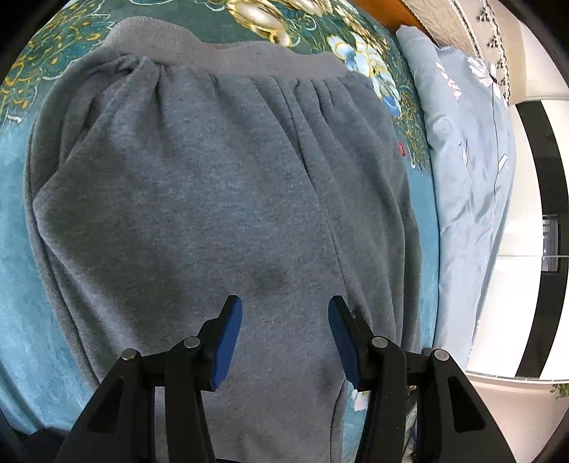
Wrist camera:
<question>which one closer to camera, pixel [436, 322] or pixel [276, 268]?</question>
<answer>pixel [276, 268]</answer>
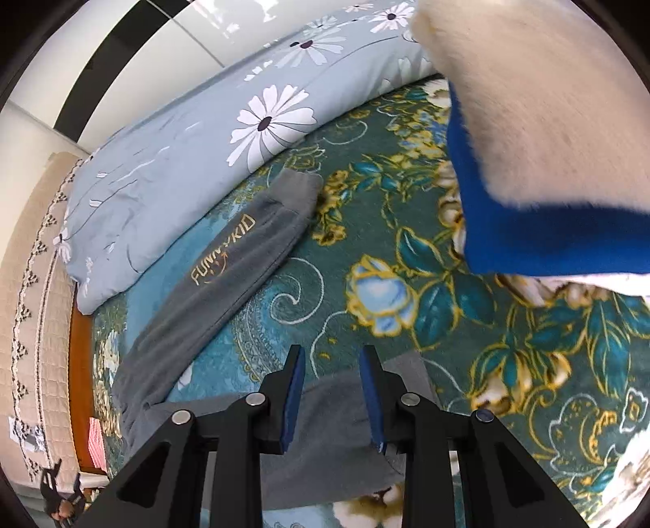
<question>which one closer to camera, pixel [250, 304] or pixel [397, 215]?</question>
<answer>pixel [397, 215]</answer>
